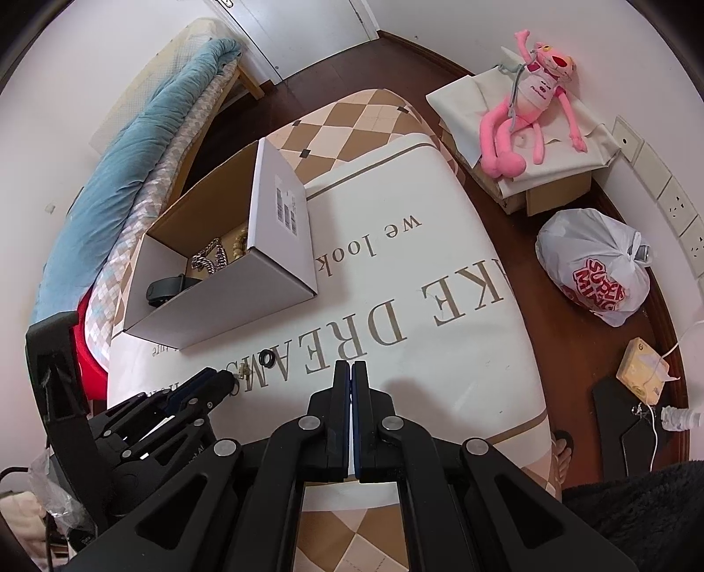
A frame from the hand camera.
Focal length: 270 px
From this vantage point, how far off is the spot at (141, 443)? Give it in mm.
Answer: About 104 mm
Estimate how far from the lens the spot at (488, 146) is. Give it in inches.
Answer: About 17.3 in
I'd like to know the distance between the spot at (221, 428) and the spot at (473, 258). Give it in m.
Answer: About 0.231 m
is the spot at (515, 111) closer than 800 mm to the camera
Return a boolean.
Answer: True
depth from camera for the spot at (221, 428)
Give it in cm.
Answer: About 19.0 cm
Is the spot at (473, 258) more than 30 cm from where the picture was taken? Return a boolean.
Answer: False
